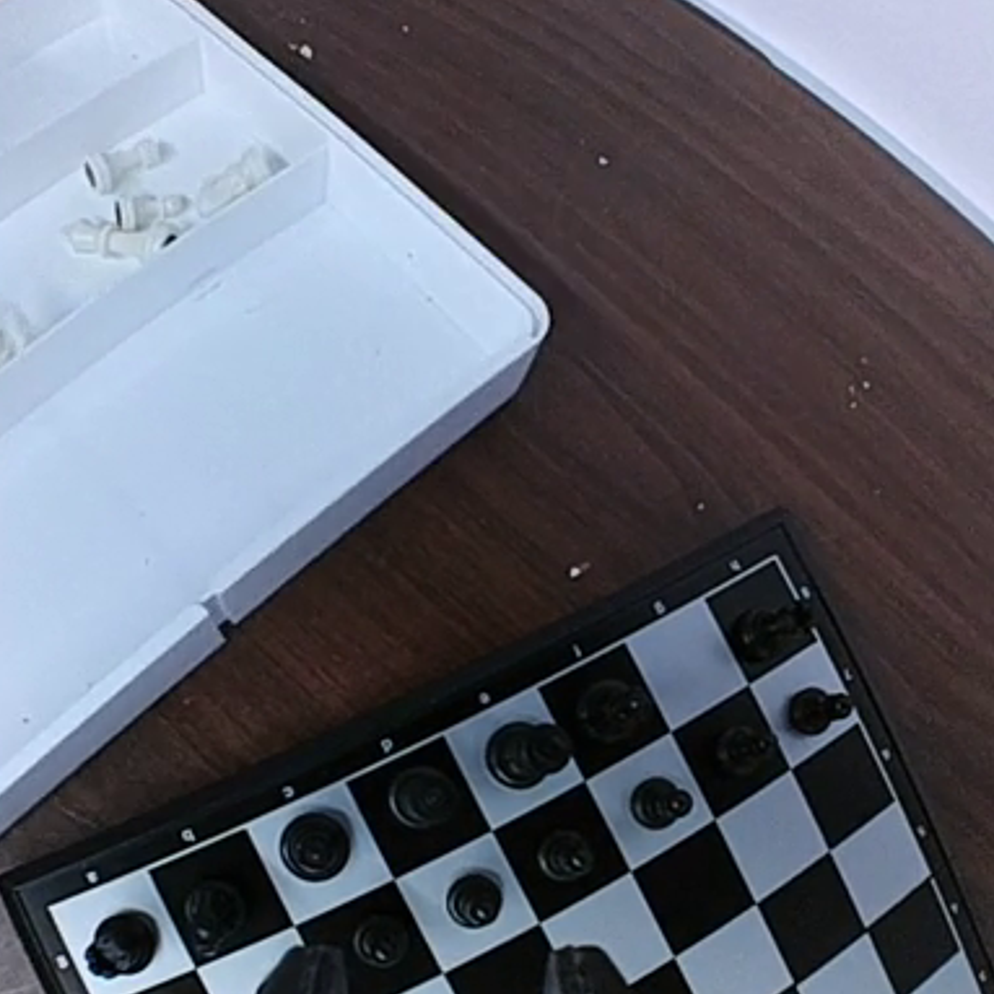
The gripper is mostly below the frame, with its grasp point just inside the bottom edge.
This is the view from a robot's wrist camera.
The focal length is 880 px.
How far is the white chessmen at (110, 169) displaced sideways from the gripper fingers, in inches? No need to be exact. Left 5 in
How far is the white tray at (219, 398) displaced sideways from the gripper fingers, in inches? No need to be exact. Left 3 in
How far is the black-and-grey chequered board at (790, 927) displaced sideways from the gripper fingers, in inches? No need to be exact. Right 4 in
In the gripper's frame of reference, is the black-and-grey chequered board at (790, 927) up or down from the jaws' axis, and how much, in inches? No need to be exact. Down 5 in
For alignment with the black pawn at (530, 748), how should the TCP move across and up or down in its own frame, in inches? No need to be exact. Right 1 in / down 3 in
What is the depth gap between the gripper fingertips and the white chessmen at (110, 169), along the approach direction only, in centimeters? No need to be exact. 27 cm
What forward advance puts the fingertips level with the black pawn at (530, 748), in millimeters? 136 mm
